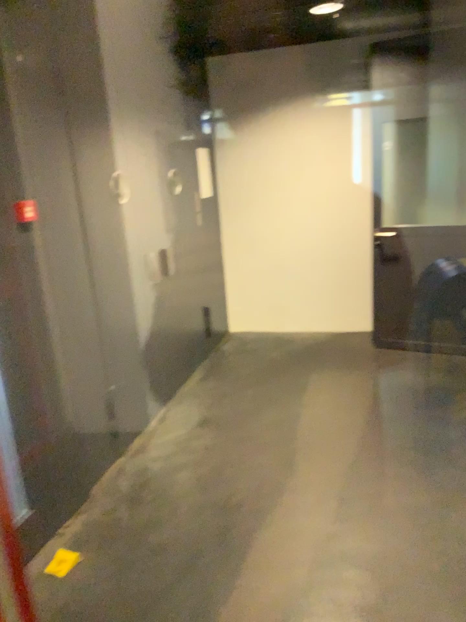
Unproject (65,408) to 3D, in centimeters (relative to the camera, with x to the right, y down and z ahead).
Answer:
(-85, 53, 268)

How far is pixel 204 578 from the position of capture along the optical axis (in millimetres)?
2123

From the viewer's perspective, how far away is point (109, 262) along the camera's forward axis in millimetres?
3127

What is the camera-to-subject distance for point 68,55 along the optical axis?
2.73m

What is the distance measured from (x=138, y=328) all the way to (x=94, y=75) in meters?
1.54

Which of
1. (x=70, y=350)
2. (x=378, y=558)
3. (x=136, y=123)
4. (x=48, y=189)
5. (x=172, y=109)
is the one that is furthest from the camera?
(x=172, y=109)

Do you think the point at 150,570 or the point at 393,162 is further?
the point at 393,162

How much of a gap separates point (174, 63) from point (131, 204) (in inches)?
60.6

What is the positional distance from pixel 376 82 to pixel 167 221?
1.91 meters

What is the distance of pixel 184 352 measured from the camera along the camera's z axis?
4.25m

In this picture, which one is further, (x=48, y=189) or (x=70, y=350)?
(x=70, y=350)

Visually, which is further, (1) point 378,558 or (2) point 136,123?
(2) point 136,123

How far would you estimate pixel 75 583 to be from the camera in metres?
2.17

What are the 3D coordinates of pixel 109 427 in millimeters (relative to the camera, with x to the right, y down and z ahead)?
(-737, 740, 3135)

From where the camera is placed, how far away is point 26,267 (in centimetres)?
230

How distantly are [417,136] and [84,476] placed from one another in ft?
11.8

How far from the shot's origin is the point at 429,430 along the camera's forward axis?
10.0ft

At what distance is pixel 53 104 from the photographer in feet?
8.52

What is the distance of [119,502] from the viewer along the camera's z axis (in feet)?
8.84

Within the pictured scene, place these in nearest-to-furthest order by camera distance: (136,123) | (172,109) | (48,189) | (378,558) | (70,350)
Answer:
(378,558)
(48,189)
(70,350)
(136,123)
(172,109)

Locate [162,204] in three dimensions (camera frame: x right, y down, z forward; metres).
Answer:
(-0.53, -0.77, 4.00)

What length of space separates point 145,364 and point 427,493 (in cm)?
191

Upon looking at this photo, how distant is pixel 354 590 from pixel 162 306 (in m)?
2.40
